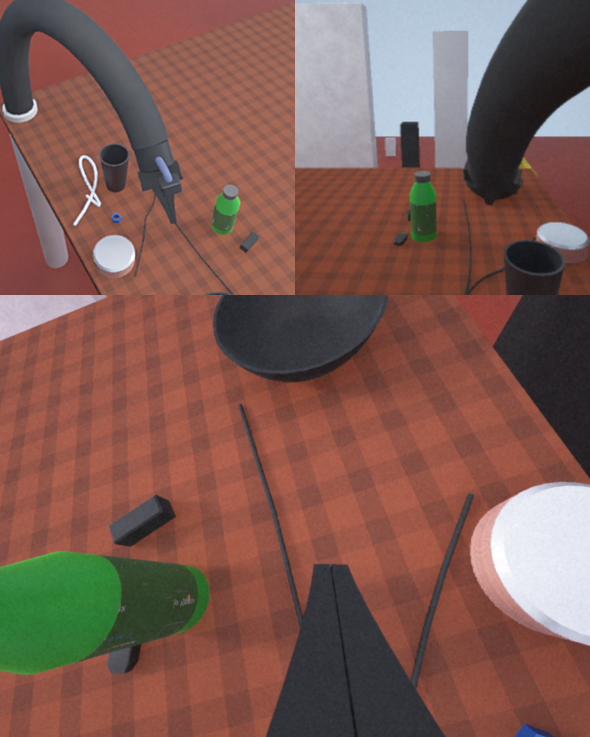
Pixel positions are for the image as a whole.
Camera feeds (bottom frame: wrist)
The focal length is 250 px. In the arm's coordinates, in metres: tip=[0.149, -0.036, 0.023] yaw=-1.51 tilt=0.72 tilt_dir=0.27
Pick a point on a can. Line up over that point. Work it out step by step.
Can: at (557, 561)
Where the gripper would land if lowered vertically: (339, 577)
Offset right in the picture ≈ 0.114 m
Offset up in the picture ≈ 0.008 m
Picture right, in the arm's axes = (cos(yaw), sin(yaw)) = (cos(-1.51), sin(-1.51)) = (0.061, -0.998)
Picture up, in the arm's axes = (-sin(yaw), cos(yaw)) = (0.998, 0.061)
Move = offset right · picture right + offset up · picture up = 0.114 · (0.061, -0.998) + 0.008 · (0.998, 0.061) = (0.015, -0.113) m
Target = tip + move = (0.149, -0.036) + (0.015, -0.113) = (0.164, -0.149) m
Distance to move = √(0.015² + (-0.113)²) = 0.114 m
Lined up already (within 0.02 m)? 0.114 ≥ 0.02, so no
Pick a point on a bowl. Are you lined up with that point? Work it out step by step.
Bowl: at (298, 319)
Where the gripper would land if lowered vertically: (339, 577)
Offset right in the picture ≈ -0.036 m
Offset up in the picture ≈ 0.255 m
Picture right, in the arm's axes = (cos(yaw), sin(yaw)) = (cos(-1.51), sin(-1.51)) = (0.061, -0.998)
Picture up, in the arm's axes = (-sin(yaw), cos(yaw)) = (0.998, 0.061)
Move = offset right · picture right + offset up · picture up = -0.036 · (0.061, -0.998) + 0.255 · (0.998, 0.061) = (0.252, 0.051) m
Target = tip + move = (0.149, -0.036) + (0.252, 0.051) = (0.401, 0.015) m
Distance to move = √(0.252² + 0.051²) = 0.257 m
Lined up (within 0.02 m)? 0.257 ≥ 0.02, so no
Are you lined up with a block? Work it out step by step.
Block: at (142, 521)
Where the gripper would land if lowered vertically: (339, 577)
Offset right in the picture ≈ -0.154 m
Offset up in the picture ≈ 0.040 m
Picture right, in the arm's axes = (cos(yaw), sin(yaw)) = (cos(-1.51), sin(-1.51)) = (0.061, -0.998)
Picture up, in the arm's axes = (-sin(yaw), cos(yaw)) = (0.998, 0.061)
Move = offset right · picture right + offset up · picture up = -0.154 · (0.061, -0.998) + 0.040 · (0.998, 0.061) = (0.031, 0.156) m
Target = tip + move = (0.149, -0.036) + (0.031, 0.156) = (0.180, 0.120) m
Distance to move = √(0.031² + 0.156²) = 0.159 m
Lined up (within 0.02 m)? 0.159 ≥ 0.02, so no
